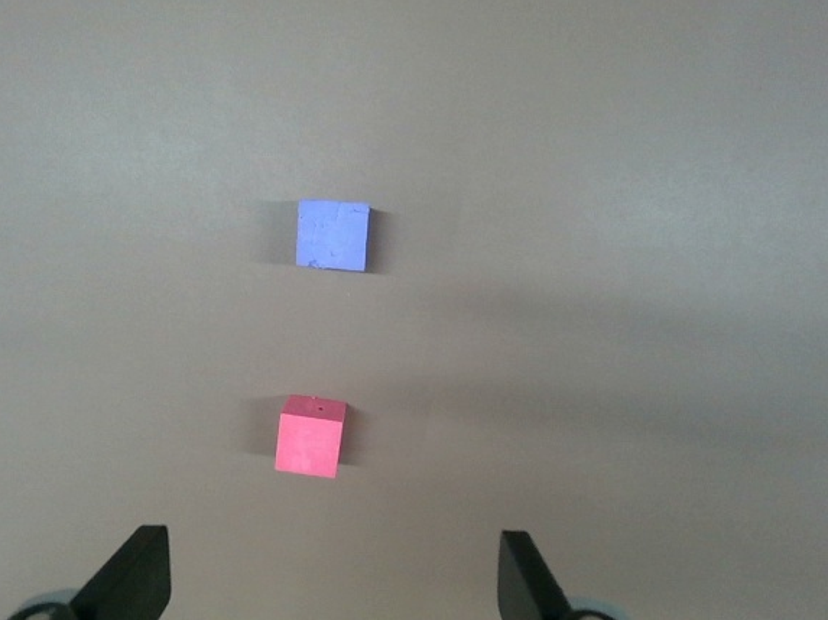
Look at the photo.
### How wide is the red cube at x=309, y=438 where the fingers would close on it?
around 6.3cm

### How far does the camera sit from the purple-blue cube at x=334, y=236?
around 49.7cm

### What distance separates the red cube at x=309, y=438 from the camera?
around 54.0cm

